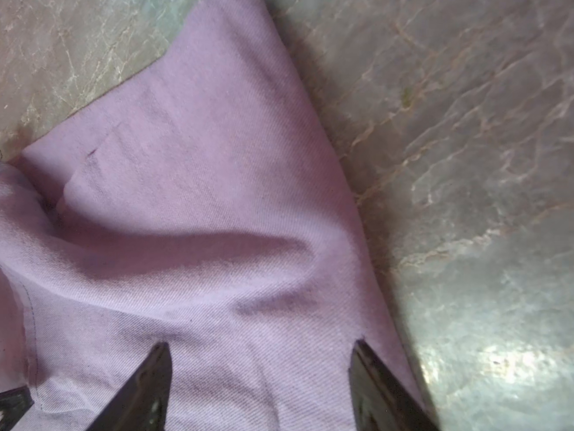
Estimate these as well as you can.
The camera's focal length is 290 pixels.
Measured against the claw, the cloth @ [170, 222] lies left.
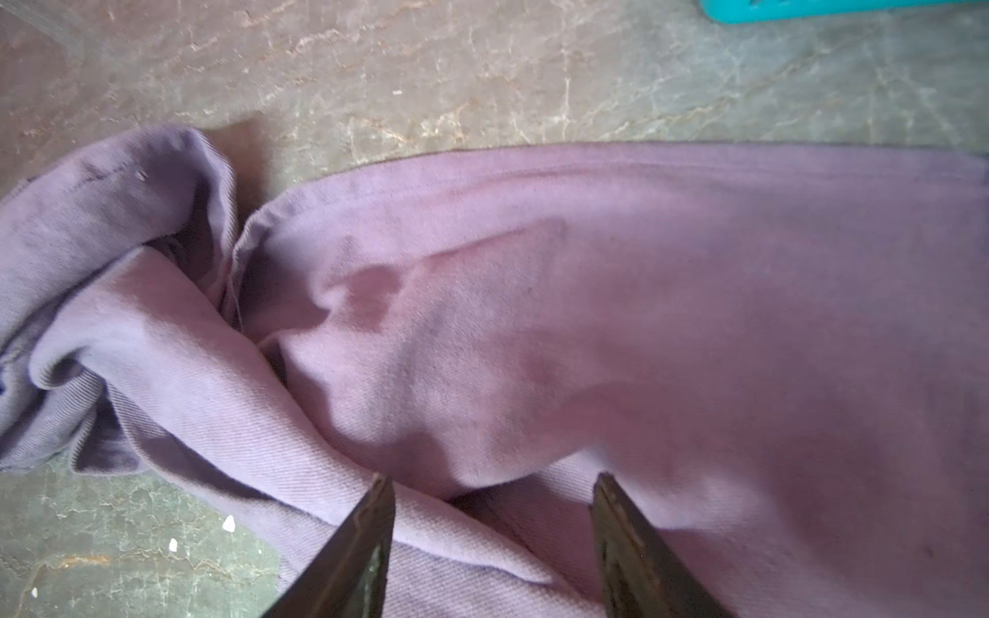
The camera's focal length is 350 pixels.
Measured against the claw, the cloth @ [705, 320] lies right.
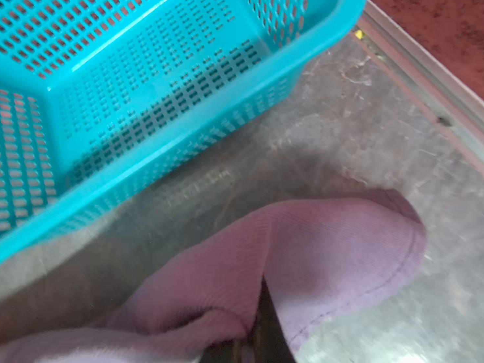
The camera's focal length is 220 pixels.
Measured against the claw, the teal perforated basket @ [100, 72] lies left.
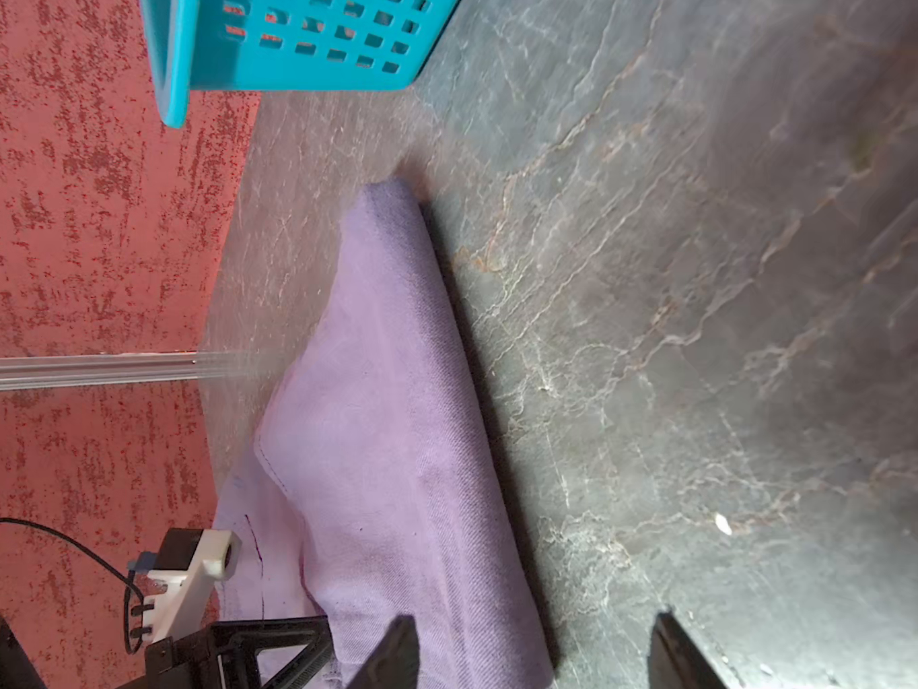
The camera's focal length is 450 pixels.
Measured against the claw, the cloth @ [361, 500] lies left.
